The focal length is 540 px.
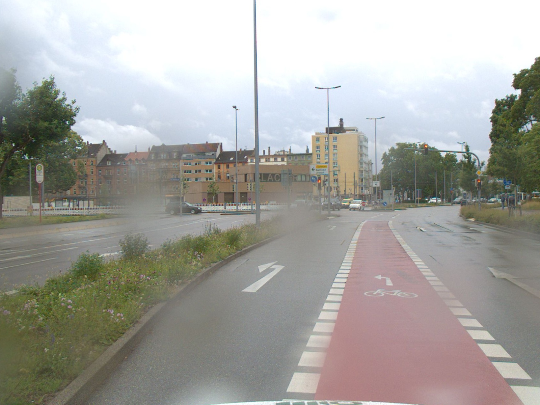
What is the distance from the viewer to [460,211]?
57.1 m

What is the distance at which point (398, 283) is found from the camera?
407 inches

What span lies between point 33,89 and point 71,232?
13.1m

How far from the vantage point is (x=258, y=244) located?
18.5 m

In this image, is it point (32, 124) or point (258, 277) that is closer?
point (258, 277)

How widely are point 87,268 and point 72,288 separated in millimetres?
994

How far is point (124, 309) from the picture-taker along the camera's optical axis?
6.86 metres

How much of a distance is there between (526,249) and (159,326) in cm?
1472

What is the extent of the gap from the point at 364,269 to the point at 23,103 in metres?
31.8

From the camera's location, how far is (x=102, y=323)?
5.63 meters

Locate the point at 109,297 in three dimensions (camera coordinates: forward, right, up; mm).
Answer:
(7226, -2093, -1182)

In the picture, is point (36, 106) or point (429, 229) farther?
point (36, 106)

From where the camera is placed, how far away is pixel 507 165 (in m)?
31.2

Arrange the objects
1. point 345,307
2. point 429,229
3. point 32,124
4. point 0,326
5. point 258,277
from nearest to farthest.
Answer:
point 0,326
point 345,307
point 258,277
point 429,229
point 32,124

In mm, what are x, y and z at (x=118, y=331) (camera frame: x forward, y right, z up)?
(5873, -1610, -1307)

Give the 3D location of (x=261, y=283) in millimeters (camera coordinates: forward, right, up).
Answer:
(10219, -168, -1448)

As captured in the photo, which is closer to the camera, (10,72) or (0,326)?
(0,326)

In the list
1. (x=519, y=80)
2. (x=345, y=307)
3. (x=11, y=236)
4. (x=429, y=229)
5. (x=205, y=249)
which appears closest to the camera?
(x=345, y=307)

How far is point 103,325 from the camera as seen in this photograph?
571 cm

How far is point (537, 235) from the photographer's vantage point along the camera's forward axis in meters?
23.9

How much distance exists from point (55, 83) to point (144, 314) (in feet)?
119

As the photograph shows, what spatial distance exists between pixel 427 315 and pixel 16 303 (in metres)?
5.59

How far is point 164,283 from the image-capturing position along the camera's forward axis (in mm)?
8881
